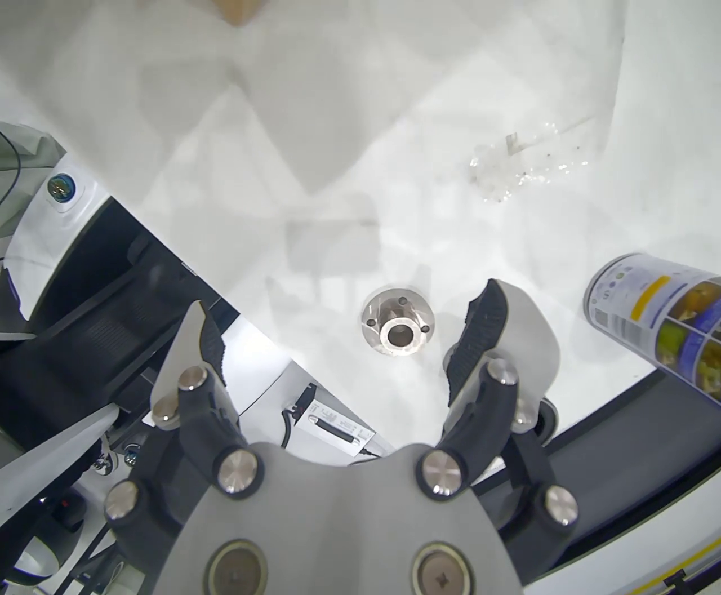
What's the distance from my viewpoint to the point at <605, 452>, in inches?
Roughly 18.9 inches

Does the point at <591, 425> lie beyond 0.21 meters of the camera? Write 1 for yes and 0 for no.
1

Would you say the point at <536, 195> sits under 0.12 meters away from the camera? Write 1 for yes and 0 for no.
0

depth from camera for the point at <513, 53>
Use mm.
Roughly 155 millimeters

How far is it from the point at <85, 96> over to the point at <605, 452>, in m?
Roughly 0.898 meters

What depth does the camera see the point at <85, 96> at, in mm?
Roughly 179 millimeters

